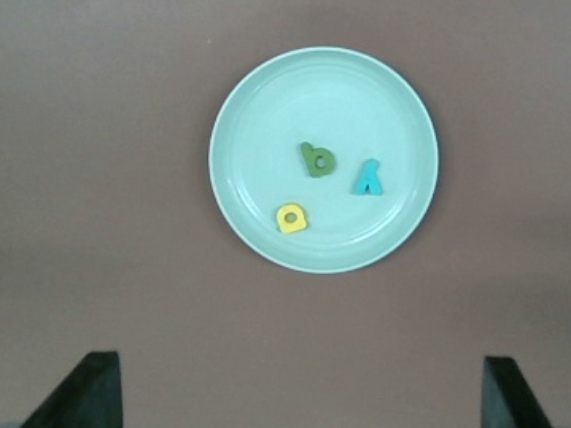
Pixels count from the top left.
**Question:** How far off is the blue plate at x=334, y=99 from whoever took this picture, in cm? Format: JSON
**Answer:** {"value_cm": 54.7}

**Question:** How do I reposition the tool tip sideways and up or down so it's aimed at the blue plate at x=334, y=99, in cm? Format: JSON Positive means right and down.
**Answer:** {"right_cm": 0.3, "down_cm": -5.6}

